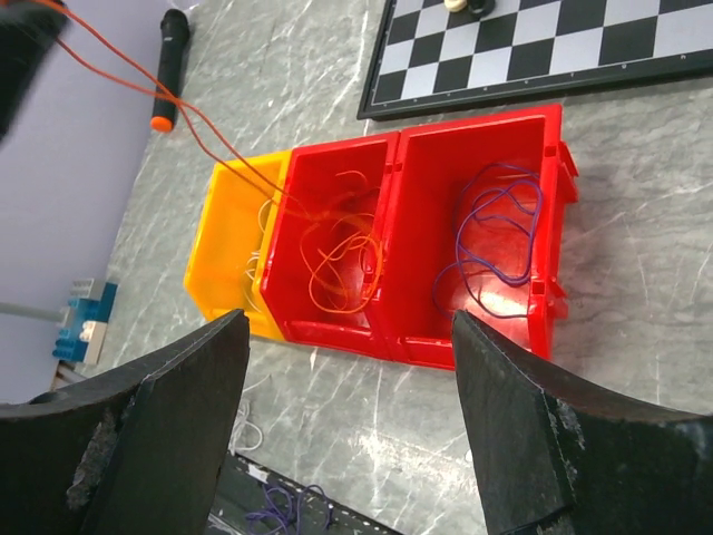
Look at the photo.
What depth does the camera see the yellow bin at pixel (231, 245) at (centimetres)? A rough figure will do. Maybe 50 centimeters.
how far left-right is the yellow bin relative to the hand
(in centimetres) A rough figure will do. Probably 15 centimeters left.
Where's the chessboard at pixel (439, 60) relative to the claw, left or right? Should be right.
how far do the fingers have to go forward to get to the chessboard
(in centimetres) A rough figure will do. 34 centimeters ahead.
